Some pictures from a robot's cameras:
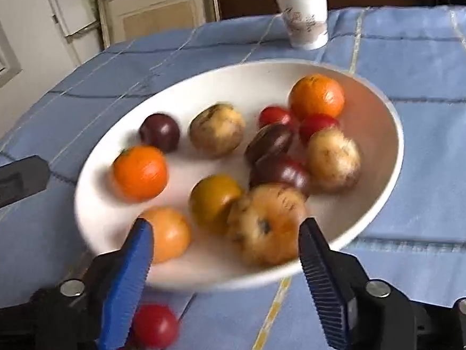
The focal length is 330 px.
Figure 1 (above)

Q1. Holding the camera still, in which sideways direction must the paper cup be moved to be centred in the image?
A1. Left.

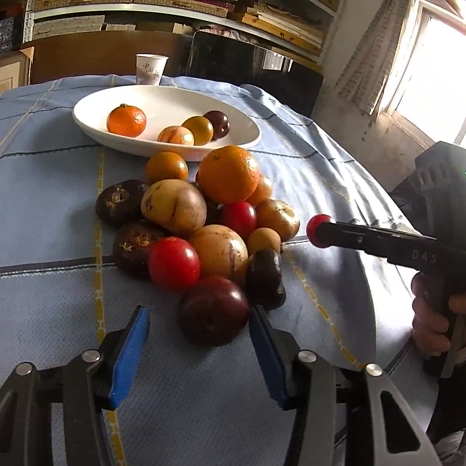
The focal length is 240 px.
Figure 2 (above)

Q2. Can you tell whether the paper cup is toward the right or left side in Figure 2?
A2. Left.

